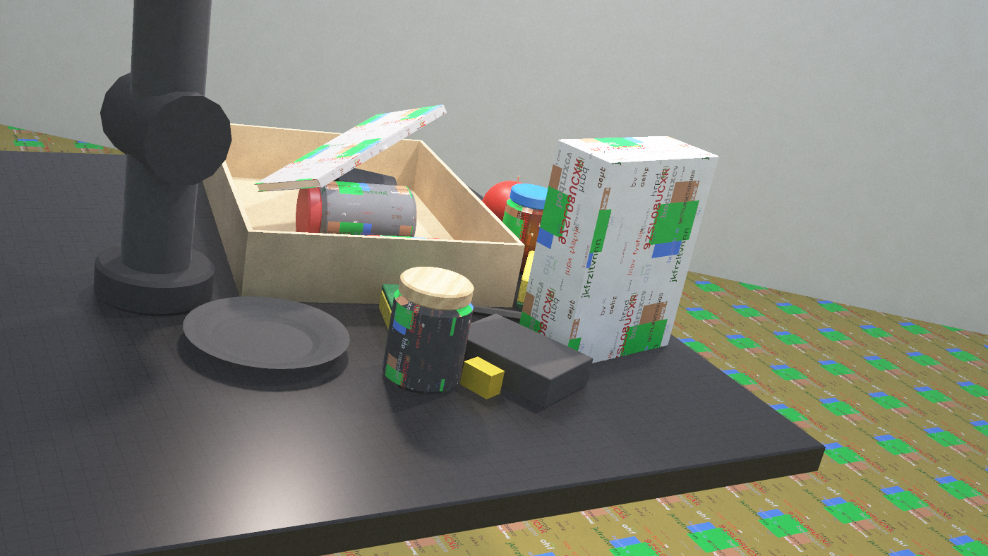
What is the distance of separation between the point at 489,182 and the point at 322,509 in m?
2.91

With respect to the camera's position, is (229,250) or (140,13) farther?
(229,250)

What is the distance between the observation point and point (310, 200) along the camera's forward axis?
1.18m

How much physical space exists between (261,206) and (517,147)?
90.55 inches

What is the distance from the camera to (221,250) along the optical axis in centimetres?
117.3

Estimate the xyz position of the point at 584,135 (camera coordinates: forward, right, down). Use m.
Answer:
(3.524, 0.305, -0.481)

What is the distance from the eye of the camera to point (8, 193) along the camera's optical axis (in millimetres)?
1213

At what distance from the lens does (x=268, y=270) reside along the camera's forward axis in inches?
41.60

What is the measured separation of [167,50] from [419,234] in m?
0.48

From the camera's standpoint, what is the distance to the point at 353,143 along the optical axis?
124.4cm

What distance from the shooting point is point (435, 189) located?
141.1 centimetres

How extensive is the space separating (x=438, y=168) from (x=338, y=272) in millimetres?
360

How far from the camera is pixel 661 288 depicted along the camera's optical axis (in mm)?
1103

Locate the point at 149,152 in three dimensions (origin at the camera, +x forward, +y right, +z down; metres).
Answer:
(0.925, -0.305, -0.111)

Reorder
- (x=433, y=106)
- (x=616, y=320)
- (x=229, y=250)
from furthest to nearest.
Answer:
(x=433, y=106) → (x=229, y=250) → (x=616, y=320)

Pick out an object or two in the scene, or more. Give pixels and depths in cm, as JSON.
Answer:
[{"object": "plate", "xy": [266, 332], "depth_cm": 99.4}, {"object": "box", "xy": [528, 360], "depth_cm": 98.2}]

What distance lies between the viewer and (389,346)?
3.095ft

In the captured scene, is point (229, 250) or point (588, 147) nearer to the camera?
point (588, 147)
